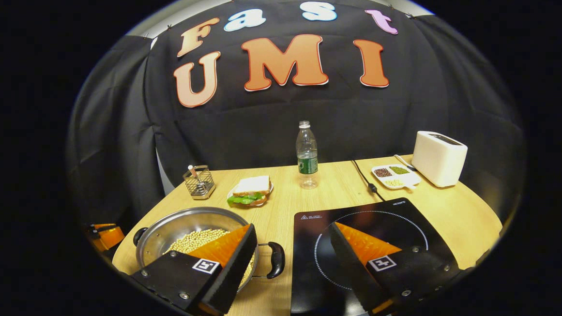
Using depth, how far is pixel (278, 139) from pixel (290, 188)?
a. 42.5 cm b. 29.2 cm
b
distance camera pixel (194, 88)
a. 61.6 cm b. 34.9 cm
a
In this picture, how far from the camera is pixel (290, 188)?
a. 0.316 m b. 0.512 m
b
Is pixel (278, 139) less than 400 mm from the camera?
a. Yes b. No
b
